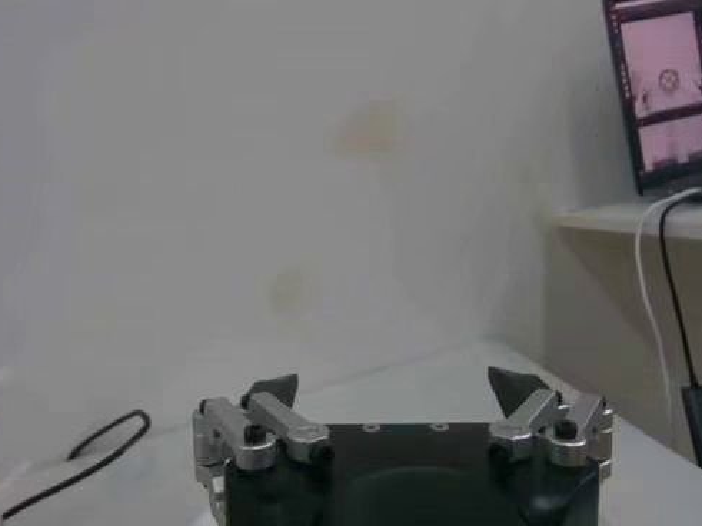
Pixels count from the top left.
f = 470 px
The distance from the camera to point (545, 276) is 698 mm.
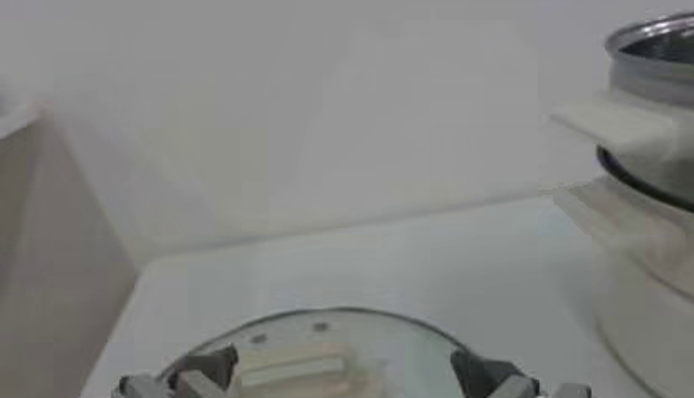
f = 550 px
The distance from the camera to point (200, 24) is 589 mm.
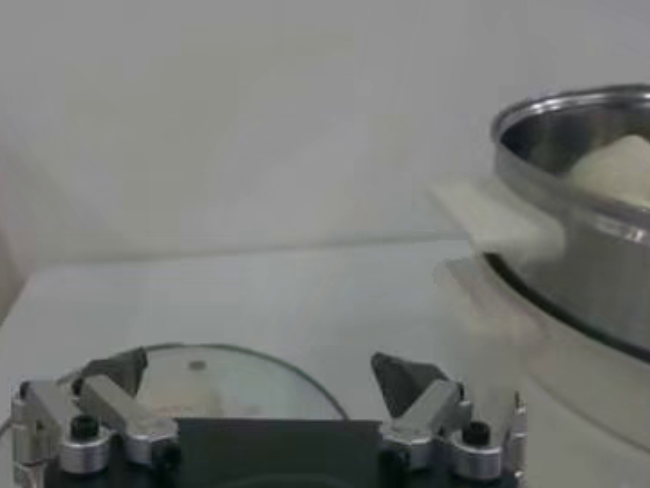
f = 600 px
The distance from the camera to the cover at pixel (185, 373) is 490 mm.
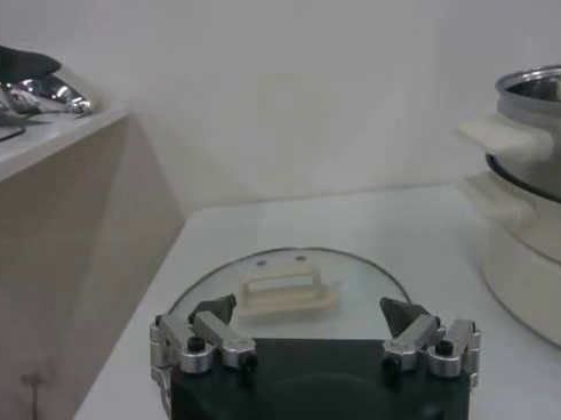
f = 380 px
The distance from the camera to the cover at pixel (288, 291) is 399 mm.
